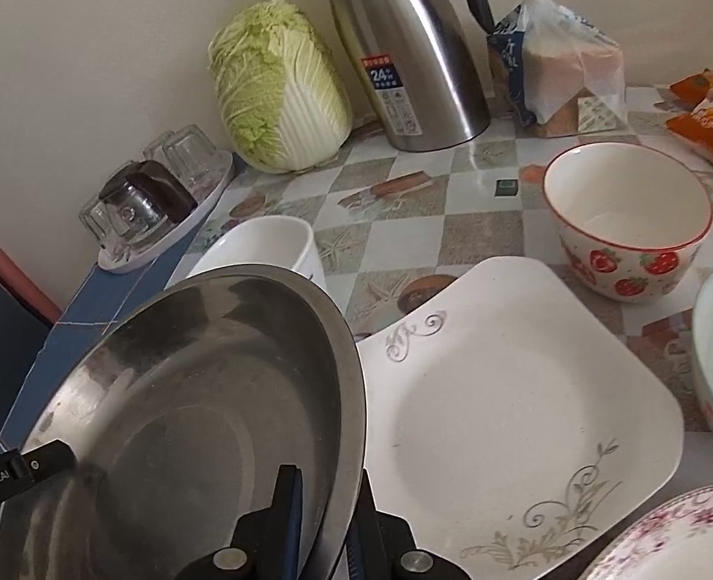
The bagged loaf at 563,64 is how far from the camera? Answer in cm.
30.3 cm.

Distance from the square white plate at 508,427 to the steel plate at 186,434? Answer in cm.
Best guess: 16.4 cm.

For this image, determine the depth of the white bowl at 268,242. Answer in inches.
The depth is 13.5 in.

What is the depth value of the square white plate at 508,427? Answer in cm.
I'd say 20.5 cm.

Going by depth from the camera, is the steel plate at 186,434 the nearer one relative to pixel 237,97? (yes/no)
yes

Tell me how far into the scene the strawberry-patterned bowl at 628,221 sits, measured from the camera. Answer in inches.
I'd say 10.7 in.

